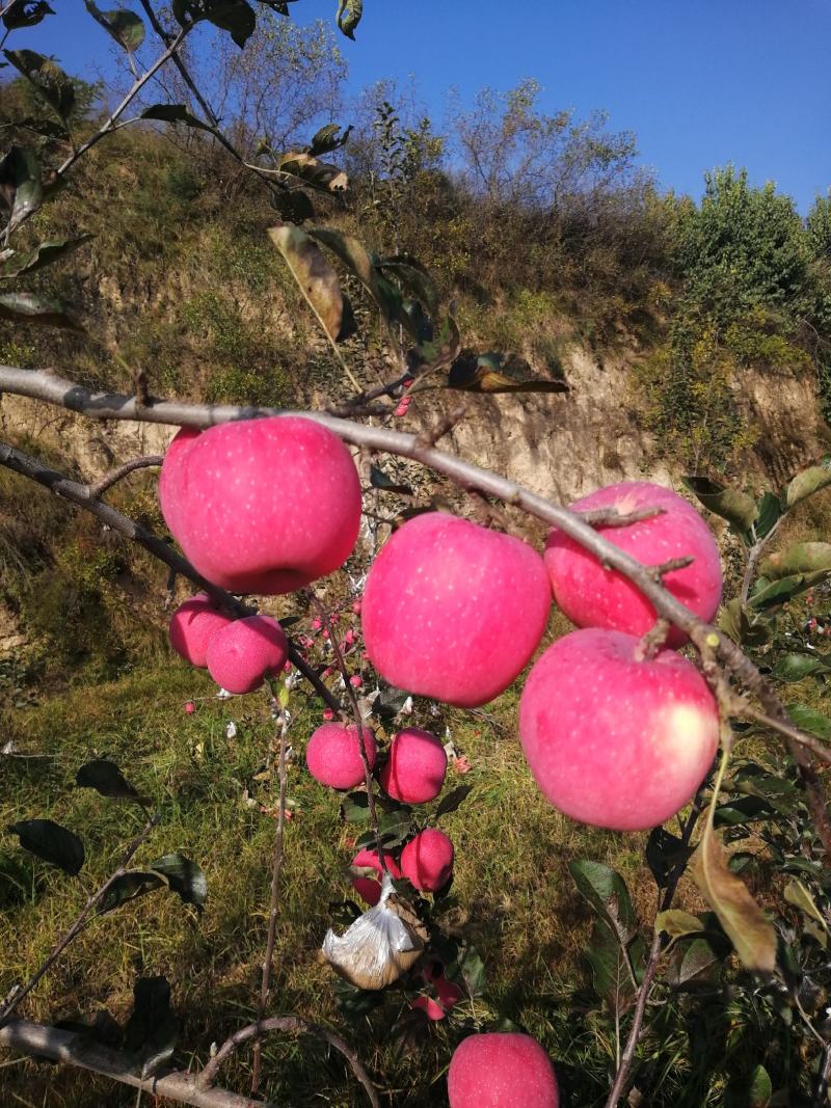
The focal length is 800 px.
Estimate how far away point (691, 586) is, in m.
0.36
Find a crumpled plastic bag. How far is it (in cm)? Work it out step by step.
Location: (378, 942)
Edges: (342, 976), (411, 909)
Size in pixels = √((411 − 342)² + (976 − 909)²) = 96 px
Physical size ≈ 6.8 cm
Distance = focal length × physical size ÷ size in pixels = 800 × 6.8 ÷ 96 = 56.7 cm
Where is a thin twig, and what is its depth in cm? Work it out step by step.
Location: (275, 894)
Edges: (255, 1093), (275, 698)
Size in pixels = √((275 − 255)² + (1093 − 698)²) = 396 px
Physical size ≈ 28.7 cm
Distance = focal length × physical size ÷ size in pixels = 800 × 28.7 ÷ 396 = 58.0 cm
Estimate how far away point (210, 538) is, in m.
0.36
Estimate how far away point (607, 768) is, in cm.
33.4
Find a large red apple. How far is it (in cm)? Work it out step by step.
Location: (617, 730)
Edges: (542, 657), (688, 799)
Size in pixels = √((688 − 542)² + (799 − 657)²) = 204 px
Physical size ≈ 8.5 cm
Distance = focal length × physical size ÷ size in pixels = 800 × 8.5 ÷ 204 = 33.3 cm
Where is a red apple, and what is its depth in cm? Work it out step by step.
Location: (263, 503)
Edges: (159, 488), (358, 516)
Size in pixels = √((358 − 159)² + (516 − 488)²) = 201 px
Physical size ≈ 8.9 cm
Distance = focal length × physical size ÷ size in pixels = 800 × 8.9 ÷ 201 = 35.4 cm
